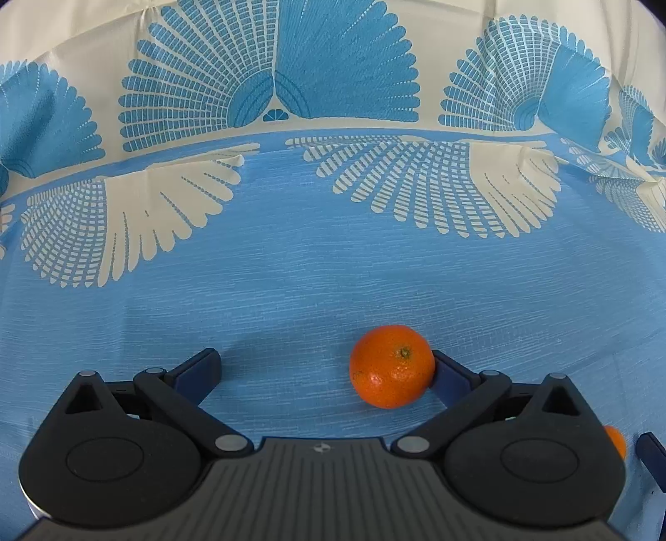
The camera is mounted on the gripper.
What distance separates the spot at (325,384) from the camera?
about 14.0 cm
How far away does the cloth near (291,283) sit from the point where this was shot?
about 17.0 cm
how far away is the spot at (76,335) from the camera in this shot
about 14.9 cm
